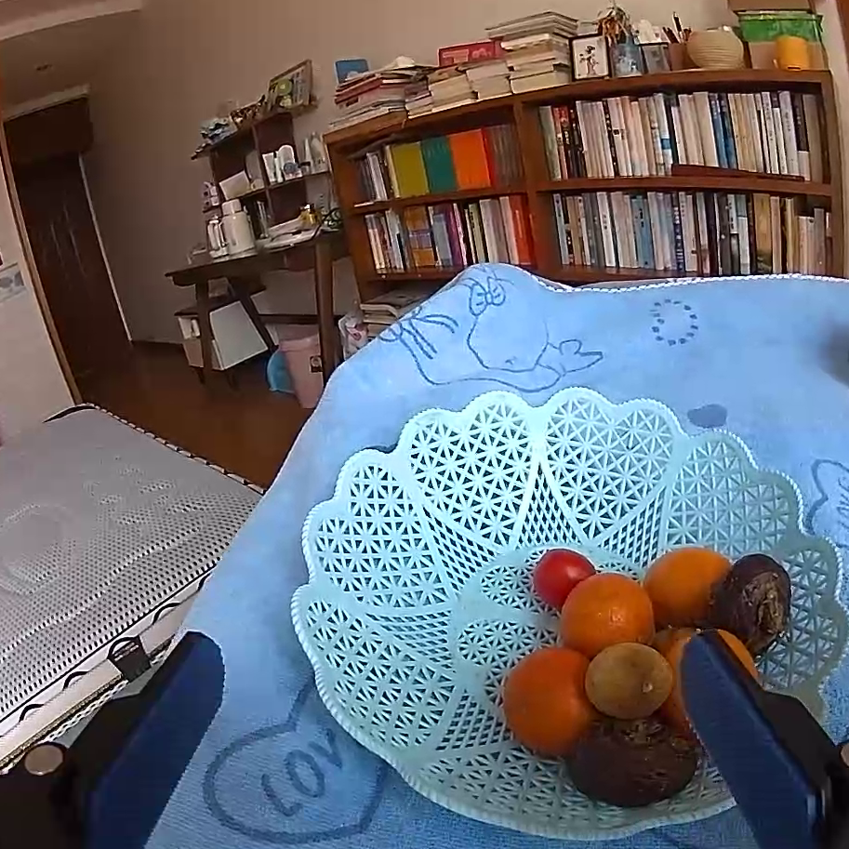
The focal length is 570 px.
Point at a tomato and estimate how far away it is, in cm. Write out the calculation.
Location: (558, 572)
Edge pixels: (537, 596), (578, 554)
Span in the image = sqrt((578 - 537)**2 + (596 - 554)**2) = 59 px
True span ~ 2.5 cm
Distance from the camera = focal length * true span / span in the image = 570 * 2.5 / 59 = 24.2 cm
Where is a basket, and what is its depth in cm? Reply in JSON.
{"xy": [414, 614], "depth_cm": 24.2}
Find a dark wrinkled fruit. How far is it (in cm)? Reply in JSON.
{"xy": [749, 605], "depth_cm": 18.4}
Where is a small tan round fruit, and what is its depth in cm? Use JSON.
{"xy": [630, 676], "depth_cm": 16.4}
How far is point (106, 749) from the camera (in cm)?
6.8
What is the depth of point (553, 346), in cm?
49.2
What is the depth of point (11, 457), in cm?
163.6
